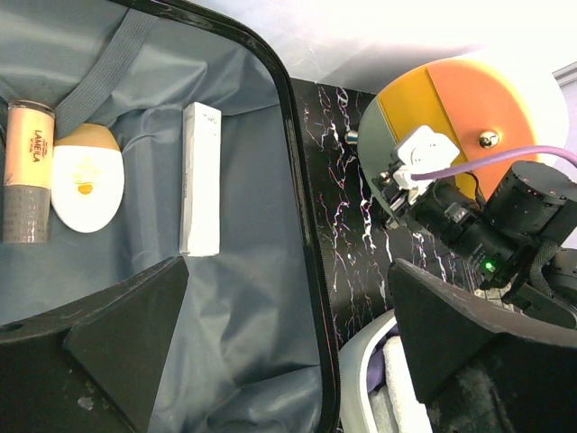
1. Want the beige tube closer to the image centre? Push it from which side, right or left? Return JSON.
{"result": "left"}
2. If the gripper moves right in the camera's view, relative to the beige tube is it heading away from it or toward it? Return JSON.
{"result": "away from it"}
